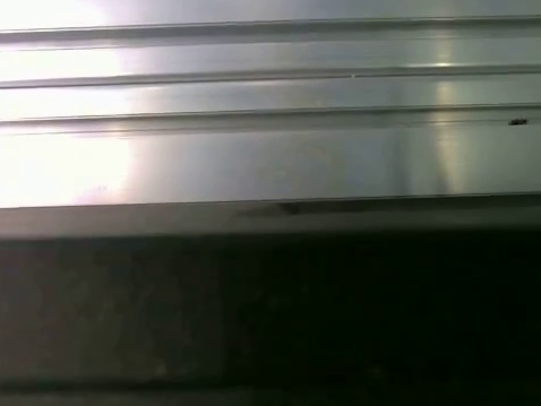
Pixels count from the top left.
Can you tell how far the spot at pixel (464,39) is from the camera?
I'd estimate 19.9 cm.
Give the depth of the spot at pixel (265,35) relative to the camera.
That's 20.2 cm.
Camera distance of the spot at pixel (231,98)?
I'd estimate 20.8 cm.
Find the real distance, not the image one, between the spot at pixel (231,98) and the spot at pixel (134,153).
Roughly 5.3 cm.
What's the camera depth reading for the spot at pixel (15,3)?
The spot at pixel (15,3) sits about 20.2 cm away.
please estimate depth for the spot at pixel (463,65)
20.1 cm, roughly.
Let me know the depth of the spot at pixel (353,143).
Estimated at 20.9 cm.
What's the distance to the spot at pixel (134,153) from the camera position?
Roughly 21.4 cm from the viewpoint.
